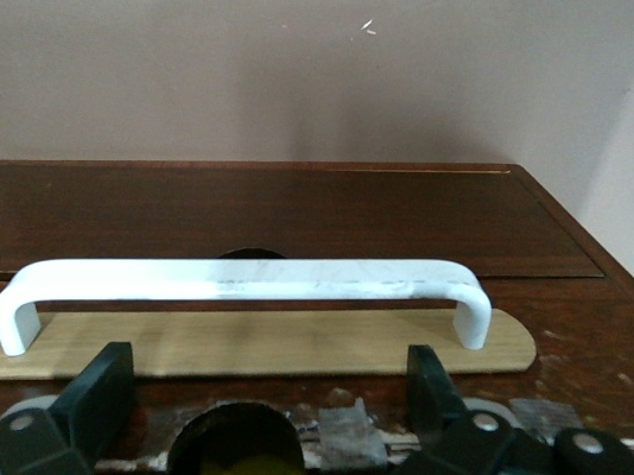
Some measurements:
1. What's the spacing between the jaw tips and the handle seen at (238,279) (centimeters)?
4.1
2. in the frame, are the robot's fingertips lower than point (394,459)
no
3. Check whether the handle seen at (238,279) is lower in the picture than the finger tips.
no
